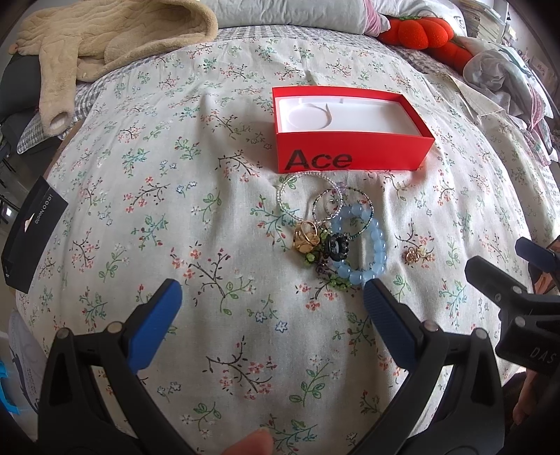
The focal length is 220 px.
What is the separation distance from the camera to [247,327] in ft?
0.510

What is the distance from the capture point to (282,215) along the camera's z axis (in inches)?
8.06

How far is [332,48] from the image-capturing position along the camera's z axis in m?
0.358

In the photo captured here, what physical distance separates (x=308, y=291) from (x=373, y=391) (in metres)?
0.109

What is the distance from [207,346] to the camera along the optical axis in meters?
0.146

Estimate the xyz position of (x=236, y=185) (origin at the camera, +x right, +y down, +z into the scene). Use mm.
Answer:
(-34, -35, 209)

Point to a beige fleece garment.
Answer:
(105, 38)

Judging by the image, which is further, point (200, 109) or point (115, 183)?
point (200, 109)

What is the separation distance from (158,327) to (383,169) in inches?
10.14

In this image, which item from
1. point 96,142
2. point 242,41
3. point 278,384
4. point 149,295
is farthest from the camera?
point 242,41

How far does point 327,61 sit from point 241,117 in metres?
0.267

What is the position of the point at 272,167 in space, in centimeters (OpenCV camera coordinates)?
(0.2, -5.8, 23.5)

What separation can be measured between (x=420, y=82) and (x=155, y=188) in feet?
1.947

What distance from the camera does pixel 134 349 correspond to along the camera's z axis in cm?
5.6

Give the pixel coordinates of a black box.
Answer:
(31, 231)

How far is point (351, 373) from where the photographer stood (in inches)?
5.12

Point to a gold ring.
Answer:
[306,237]

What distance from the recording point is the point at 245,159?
0.229 metres

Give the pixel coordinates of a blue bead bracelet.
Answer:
[376, 246]

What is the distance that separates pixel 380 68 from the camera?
35.3 centimetres

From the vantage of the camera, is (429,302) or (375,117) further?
(375,117)
